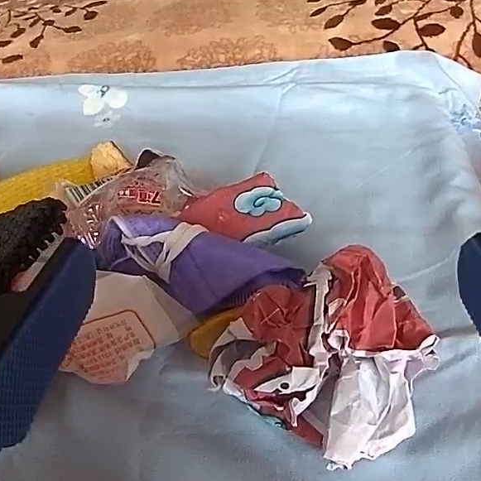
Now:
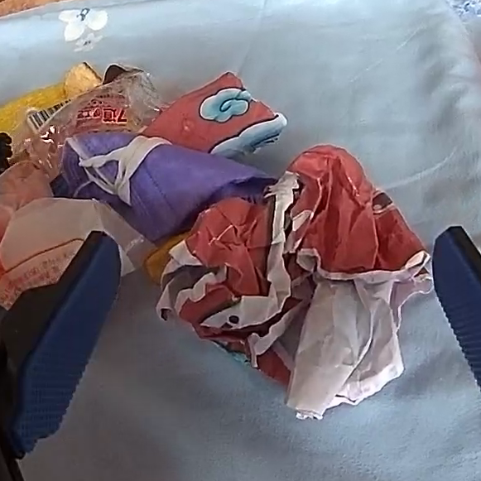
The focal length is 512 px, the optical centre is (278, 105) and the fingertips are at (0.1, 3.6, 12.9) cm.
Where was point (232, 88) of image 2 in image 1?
[266, 186]
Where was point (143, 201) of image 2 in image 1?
[183, 280]
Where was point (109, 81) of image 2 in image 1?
[144, 165]
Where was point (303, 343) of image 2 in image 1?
[335, 407]
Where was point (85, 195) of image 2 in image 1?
[126, 270]
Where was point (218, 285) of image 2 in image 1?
[272, 357]
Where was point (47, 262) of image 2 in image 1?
[101, 329]
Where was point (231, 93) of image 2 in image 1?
[265, 192]
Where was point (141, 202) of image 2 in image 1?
[181, 281]
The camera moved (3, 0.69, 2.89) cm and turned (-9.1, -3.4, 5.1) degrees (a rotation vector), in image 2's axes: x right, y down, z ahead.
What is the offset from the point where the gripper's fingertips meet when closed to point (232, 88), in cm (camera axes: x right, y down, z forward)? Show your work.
Same point in image 1: (266, 186)
Lens distortion: small
Corrected for the turn = (266, 186) rotated by (9.1, 3.4, -5.1) degrees = (300, 104)
Parallax in x = 300 - 232 = 68 px
Pixels from centre = 300 - 278 = 22 px
Depth = (focal length × move right - pixels from centre × move ahead) / parallax = (512 × 3 - 22 × 2.89) / 68 = (1536 - 63.58) / 68 = 1472.42 / 68 = 21.7 cm
Right of the camera = (x - centre x) × depth / focal length = (232 - 278) × 21.7 / 512 = -1.9 cm
Down from the camera = (y - centre y) × depth / focal length = (88 - 105) × 21.7 / 512 = -0.7 cm
Offset = (right, down, depth) - fingertips = (-1.9, -0.7, 21.7) - (0.1, 3.6, 12.9) = (-2.0, -4.3, 8.8) cm
If I closed now, would that point be between the fingertips? no
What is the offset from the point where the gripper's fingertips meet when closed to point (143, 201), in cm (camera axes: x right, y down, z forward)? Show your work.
Same point in image 1: (183, 280)
Lens distortion: noticeable, but triangulation still works here
Corrected for the turn = (183, 280) rotated by (9.1, 3.4, -5.1) degrees = (229, 198)
Parallax in x = 229 - 143 = 86 px
Pixels from centre = 229 - 278 = -49 px
Depth = (focal length × move right - pixels from centre × move ahead) / parallax = (512 × 3 - (-49) × 2.89) / 86 = (1536 - (-141.61)) / 86 = 1677.61 / 86 = 19.5 cm
Right of the camera ≈ -5.3 cm
Down from the camera ≈ 3.8 cm
Offset = (right, down, depth) - fingertips = (-5.3, 3.8, 19.5) - (0.1, 3.6, 12.9) = (-5.4, 0.2, 6.6) cm
If I closed now, would that point be between the fingertips? no
